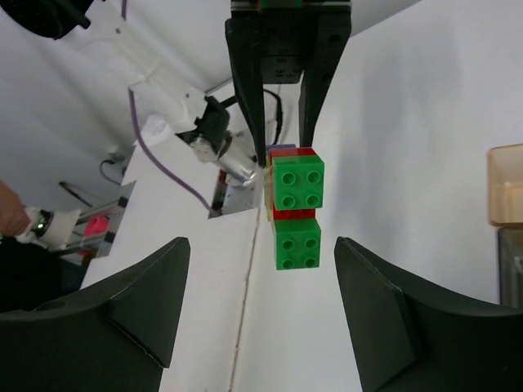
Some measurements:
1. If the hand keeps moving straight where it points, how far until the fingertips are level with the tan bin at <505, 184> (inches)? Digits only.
5.9
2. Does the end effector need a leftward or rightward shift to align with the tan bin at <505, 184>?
right
